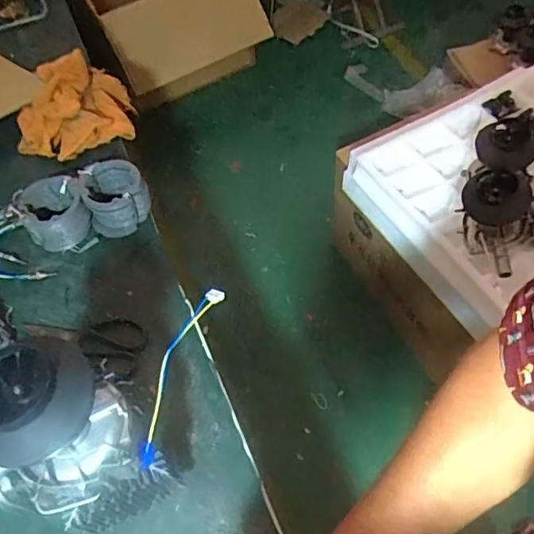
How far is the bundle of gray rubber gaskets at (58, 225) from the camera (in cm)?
87.0
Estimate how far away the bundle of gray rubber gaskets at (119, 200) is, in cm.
88.8
